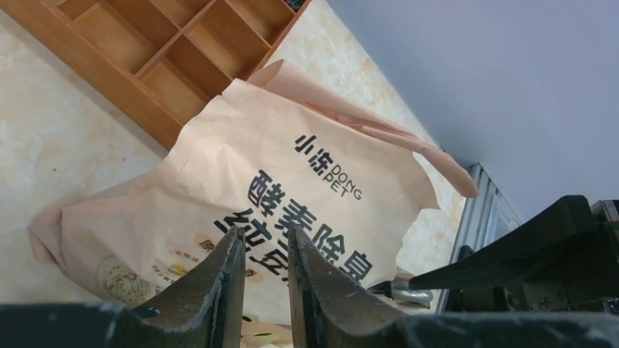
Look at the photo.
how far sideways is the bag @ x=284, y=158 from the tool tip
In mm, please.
Something like 11 millimeters right.

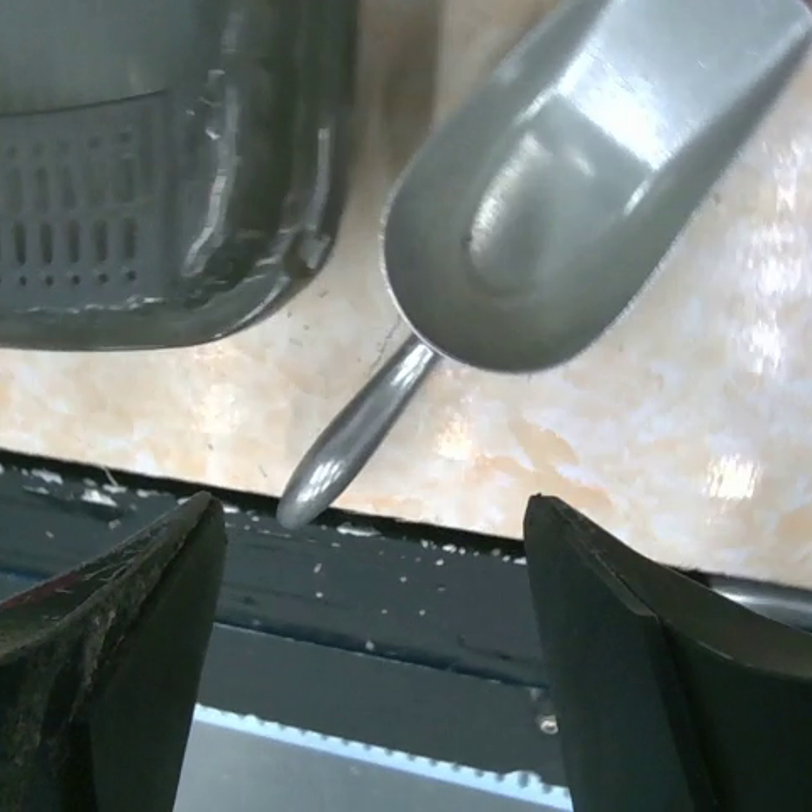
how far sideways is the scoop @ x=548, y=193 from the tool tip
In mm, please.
Something like 57 millimeters right.

